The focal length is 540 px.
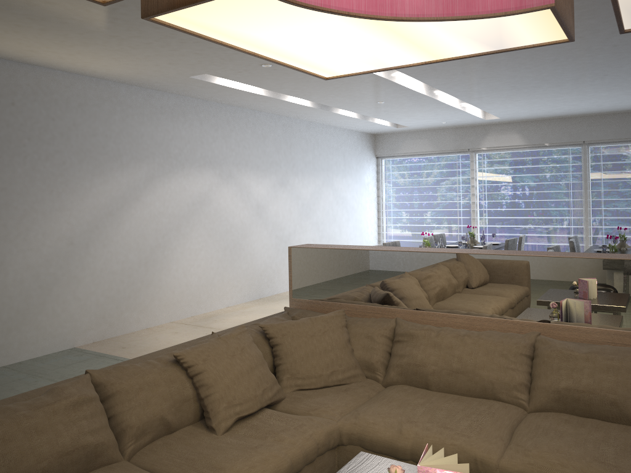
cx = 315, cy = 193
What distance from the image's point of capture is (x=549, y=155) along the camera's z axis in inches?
345

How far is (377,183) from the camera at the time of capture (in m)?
10.3

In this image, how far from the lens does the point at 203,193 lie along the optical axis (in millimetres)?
6378

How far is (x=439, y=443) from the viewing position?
2024 mm

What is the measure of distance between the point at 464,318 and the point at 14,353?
371cm

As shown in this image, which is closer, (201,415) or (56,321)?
(201,415)

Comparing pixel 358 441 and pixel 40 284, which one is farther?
pixel 40 284

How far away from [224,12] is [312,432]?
160 cm

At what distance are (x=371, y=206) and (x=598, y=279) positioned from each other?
7.58m

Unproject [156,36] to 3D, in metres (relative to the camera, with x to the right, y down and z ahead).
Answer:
(-1.14, -1.14, 3.92)

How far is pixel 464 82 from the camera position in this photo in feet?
18.8

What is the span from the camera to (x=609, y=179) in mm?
8312

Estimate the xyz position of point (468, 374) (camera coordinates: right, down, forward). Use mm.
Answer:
(686, 809, 2441)

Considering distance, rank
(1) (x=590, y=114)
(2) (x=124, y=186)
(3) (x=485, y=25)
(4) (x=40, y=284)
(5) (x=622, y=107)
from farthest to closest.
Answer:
(1) (x=590, y=114) > (5) (x=622, y=107) > (2) (x=124, y=186) > (4) (x=40, y=284) > (3) (x=485, y=25)

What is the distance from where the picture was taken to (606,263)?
2.47m

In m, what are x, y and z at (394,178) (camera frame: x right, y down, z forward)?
(1.47, -0.29, 10.22)

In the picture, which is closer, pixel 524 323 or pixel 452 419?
pixel 452 419

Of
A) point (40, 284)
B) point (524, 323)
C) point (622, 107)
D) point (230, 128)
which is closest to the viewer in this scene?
point (524, 323)

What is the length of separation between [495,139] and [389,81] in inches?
162

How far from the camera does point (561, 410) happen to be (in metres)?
2.24

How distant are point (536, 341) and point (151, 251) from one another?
13.9ft

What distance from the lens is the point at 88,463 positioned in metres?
1.80

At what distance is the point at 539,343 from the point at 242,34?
183 centimetres
